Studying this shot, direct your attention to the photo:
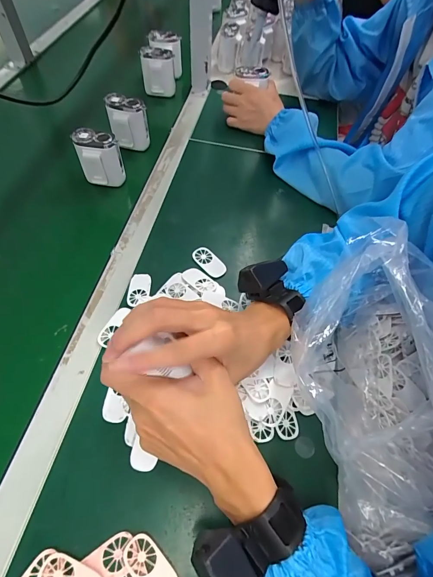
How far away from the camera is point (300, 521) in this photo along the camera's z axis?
25.1 cm

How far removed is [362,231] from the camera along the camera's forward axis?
409 millimetres

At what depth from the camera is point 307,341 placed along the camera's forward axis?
11.04 inches

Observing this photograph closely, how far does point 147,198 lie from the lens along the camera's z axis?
1.808ft

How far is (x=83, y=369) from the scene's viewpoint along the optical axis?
1.263ft

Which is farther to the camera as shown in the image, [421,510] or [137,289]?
[137,289]

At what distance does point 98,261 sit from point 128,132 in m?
0.244

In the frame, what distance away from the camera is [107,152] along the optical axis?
1.685 feet

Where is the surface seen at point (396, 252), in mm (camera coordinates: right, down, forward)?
(168, -34, 300)

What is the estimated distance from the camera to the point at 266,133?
0.625 metres

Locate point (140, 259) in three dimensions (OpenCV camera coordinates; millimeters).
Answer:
(-112, -42, 472)

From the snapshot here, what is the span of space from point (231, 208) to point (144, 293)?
0.753 feet

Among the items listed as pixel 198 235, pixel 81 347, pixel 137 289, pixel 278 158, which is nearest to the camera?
pixel 81 347

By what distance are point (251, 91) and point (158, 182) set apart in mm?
267

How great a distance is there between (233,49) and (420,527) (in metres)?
0.901

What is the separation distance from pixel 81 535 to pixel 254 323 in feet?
0.843

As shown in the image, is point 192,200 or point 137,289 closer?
point 137,289

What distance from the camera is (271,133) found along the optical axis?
62.2 centimetres

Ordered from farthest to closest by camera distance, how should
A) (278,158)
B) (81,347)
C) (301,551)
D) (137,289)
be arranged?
(278,158) → (137,289) → (81,347) → (301,551)

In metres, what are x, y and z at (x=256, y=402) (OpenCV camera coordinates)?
(0.044, 0.127, 0.358)

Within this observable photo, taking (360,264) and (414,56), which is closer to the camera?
(360,264)

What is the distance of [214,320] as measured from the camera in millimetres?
283

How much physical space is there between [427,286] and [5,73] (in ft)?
3.396
